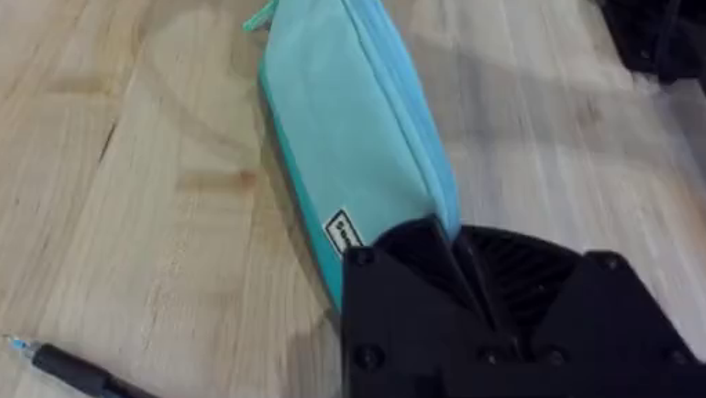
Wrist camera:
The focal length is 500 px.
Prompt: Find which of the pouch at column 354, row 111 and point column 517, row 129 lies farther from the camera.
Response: point column 517, row 129

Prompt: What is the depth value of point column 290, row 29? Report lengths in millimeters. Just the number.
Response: 265

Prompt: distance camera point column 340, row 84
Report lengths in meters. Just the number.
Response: 0.232

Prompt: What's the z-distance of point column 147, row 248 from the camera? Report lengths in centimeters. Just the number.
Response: 26.9

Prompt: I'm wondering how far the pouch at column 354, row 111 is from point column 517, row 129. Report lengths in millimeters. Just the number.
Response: 180

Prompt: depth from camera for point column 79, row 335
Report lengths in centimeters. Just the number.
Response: 24.2

